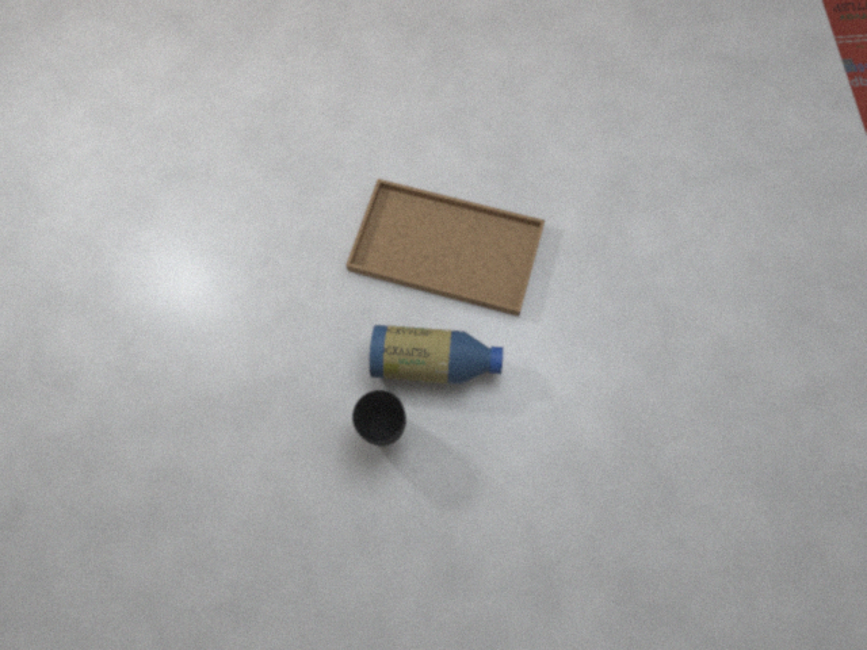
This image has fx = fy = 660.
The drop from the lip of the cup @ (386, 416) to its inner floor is 6.3cm.
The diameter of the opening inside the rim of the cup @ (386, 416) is 5.1cm.
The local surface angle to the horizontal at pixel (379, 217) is 1 deg.
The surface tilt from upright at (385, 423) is 90 deg.
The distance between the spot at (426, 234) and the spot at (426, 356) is 17.6cm.
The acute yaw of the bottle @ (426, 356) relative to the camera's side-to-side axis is 5 deg.
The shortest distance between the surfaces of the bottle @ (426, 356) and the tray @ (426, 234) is 4.6cm.
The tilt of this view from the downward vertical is 19 deg.
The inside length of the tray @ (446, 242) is 20.2cm.
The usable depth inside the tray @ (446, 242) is 1.3cm.
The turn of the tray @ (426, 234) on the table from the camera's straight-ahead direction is 69 deg.
